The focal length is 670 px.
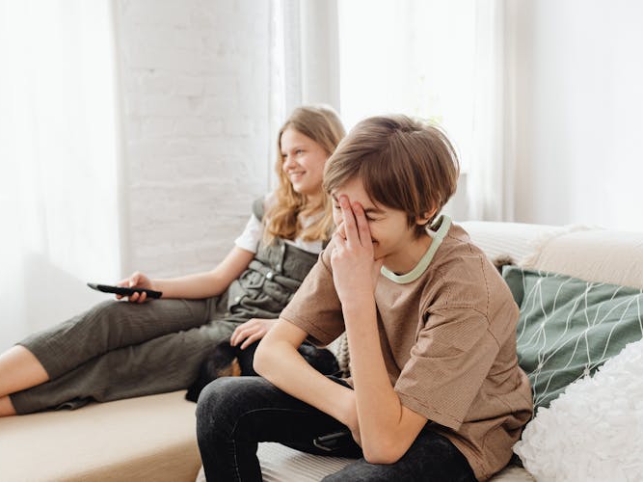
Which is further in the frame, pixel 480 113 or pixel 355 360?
pixel 480 113

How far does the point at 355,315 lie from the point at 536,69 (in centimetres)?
260

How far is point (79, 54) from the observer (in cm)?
220

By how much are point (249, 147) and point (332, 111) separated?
0.69 metres

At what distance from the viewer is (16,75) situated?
6.88 ft

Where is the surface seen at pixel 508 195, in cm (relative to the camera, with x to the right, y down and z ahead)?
(95, -23, 339)

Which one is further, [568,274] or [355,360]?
[568,274]

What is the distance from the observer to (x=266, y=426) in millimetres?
1208

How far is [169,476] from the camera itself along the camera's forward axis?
1.45 m

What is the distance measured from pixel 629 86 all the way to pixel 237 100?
166 cm

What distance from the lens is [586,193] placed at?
10.2 ft

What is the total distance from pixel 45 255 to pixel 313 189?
0.93 metres

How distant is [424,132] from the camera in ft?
3.73

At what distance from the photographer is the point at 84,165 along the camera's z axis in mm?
2242

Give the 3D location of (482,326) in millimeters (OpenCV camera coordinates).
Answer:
(256, 136, 1064)

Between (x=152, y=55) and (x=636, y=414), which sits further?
(x=152, y=55)

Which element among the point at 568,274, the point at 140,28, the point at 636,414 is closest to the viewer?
the point at 636,414

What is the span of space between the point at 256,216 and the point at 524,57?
74.8 inches

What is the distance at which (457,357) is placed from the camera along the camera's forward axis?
3.39 feet

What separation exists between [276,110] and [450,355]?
6.01 feet

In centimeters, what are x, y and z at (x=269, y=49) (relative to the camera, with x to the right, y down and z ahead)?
(-21, -75, 263)

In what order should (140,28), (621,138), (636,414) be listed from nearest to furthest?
(636,414) < (140,28) < (621,138)

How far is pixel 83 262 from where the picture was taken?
2.28m
